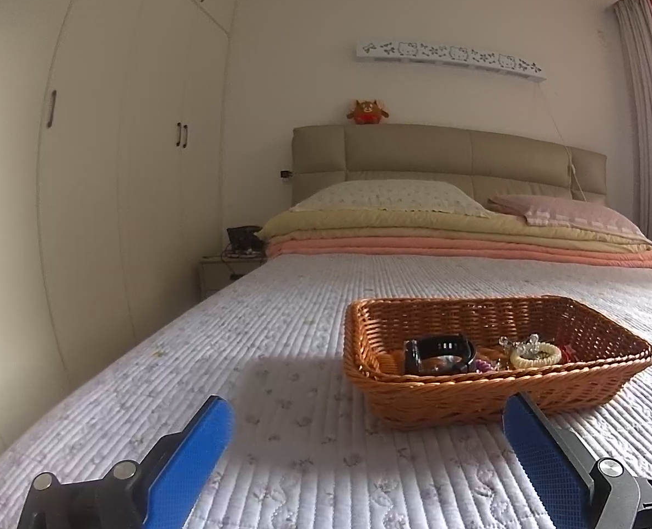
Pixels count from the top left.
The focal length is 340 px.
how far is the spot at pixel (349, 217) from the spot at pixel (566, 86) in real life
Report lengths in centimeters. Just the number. 180.1
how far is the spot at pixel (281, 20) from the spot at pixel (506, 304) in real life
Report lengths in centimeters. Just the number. 226.6
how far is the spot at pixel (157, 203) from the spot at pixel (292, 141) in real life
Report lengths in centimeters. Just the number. 81.1
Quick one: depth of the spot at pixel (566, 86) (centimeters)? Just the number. 157.4
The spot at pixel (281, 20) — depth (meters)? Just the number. 1.802
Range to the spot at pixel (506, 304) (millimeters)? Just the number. 360
